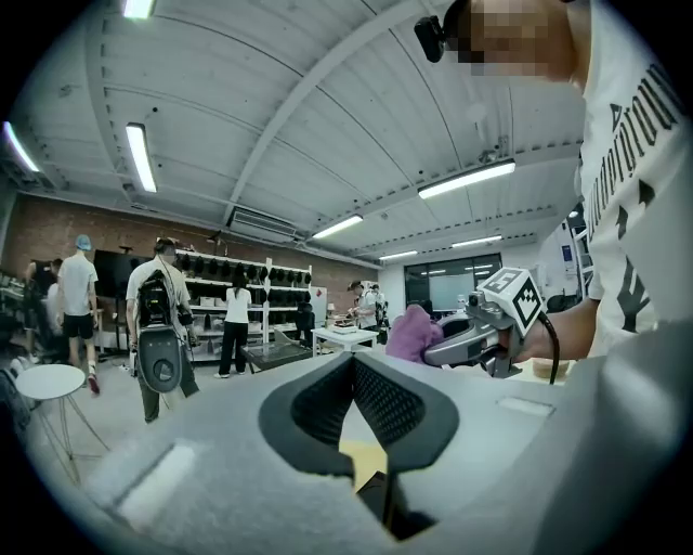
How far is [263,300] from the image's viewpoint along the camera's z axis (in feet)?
9.37

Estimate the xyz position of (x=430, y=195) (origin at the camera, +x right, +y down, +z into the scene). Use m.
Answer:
(1.043, -1.055, 1.835)

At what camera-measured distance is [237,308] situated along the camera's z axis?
218.7cm

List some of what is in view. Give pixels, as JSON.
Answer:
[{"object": "cloth", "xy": [412, 334]}]

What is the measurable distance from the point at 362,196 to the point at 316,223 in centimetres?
138.7

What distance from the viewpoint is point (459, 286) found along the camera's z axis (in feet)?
15.87

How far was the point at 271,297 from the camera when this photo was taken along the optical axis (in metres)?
3.01

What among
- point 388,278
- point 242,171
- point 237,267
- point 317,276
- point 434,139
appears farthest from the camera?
point 388,278

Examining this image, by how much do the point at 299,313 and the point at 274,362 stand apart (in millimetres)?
1591

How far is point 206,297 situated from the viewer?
7.172ft

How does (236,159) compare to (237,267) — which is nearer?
(236,159)

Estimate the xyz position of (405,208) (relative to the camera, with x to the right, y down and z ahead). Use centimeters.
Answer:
(108.8, -133.2, 290.0)

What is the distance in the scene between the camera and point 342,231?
400.6 cm

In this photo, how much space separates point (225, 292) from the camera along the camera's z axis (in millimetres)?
2443

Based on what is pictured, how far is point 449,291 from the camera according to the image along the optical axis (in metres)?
5.03

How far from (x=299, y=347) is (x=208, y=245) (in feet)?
8.83

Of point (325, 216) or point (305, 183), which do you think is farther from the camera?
point (325, 216)

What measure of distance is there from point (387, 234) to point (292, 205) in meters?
2.53
